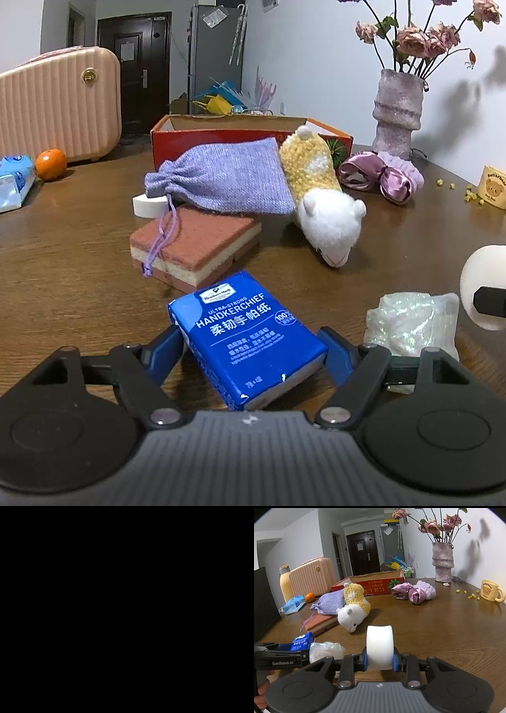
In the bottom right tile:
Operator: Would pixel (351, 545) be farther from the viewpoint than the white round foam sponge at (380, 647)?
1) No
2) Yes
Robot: 2) Yes
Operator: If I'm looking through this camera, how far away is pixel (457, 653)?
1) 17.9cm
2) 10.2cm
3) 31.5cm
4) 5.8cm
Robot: 1) 17.9cm
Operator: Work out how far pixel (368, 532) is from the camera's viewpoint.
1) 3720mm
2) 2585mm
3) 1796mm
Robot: 1) 3720mm
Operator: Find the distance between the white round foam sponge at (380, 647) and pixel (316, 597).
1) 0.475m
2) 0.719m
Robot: 2) 0.719m
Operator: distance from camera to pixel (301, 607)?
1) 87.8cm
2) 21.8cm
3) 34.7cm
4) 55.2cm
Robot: 4) 55.2cm
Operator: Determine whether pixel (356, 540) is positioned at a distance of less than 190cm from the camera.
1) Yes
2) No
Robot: 2) No
